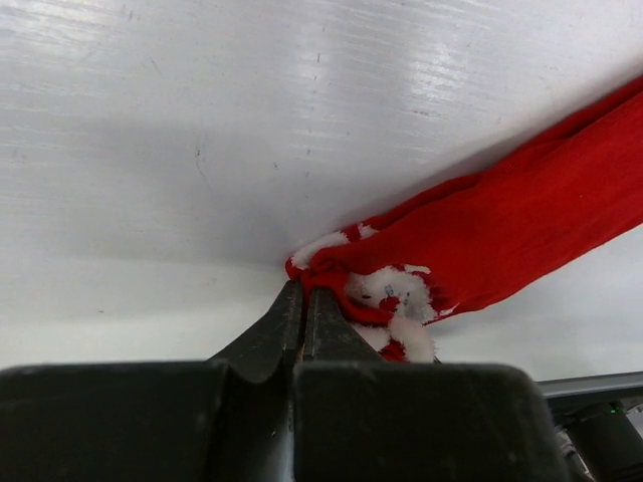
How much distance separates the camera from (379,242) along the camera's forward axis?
141mm

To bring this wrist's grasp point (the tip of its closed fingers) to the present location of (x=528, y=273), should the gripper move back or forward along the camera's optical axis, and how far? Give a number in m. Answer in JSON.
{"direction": "forward", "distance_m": 0.022}

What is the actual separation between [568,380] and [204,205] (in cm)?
10.9

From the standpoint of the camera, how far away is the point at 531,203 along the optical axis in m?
0.140

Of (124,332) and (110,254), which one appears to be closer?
(110,254)

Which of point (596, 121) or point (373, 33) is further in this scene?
point (596, 121)

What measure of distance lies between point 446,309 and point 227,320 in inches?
3.82

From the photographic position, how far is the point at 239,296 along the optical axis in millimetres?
160

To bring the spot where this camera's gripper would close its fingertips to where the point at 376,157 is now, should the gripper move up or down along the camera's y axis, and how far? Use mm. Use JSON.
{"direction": "up", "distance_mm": 44}

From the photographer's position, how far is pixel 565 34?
0.342 feet

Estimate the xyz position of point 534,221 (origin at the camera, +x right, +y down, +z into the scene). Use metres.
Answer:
(0.079, -0.010, 0.147)

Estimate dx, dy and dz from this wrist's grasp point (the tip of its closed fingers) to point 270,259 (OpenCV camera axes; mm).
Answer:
(-14, -11, -2)

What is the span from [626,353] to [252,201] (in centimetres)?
36.2

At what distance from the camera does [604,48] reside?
110 mm

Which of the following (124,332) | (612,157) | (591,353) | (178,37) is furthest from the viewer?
(591,353)

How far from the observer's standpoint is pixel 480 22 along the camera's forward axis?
0.320ft

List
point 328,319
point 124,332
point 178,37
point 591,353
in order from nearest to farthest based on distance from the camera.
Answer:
point 178,37 < point 328,319 < point 124,332 < point 591,353

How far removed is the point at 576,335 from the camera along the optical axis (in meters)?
0.275

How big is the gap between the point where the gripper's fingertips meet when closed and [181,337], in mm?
67

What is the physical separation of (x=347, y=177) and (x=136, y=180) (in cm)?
6.2

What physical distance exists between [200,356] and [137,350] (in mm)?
113

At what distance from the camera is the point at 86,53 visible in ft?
0.277

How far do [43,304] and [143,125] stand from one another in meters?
0.086

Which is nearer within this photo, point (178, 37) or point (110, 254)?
point (178, 37)

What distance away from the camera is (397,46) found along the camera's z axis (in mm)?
98

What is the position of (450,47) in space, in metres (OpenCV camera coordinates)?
(0.033, -0.051, 0.101)

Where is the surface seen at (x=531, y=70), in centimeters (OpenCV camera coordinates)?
(5.9, -5.0, 11.0)
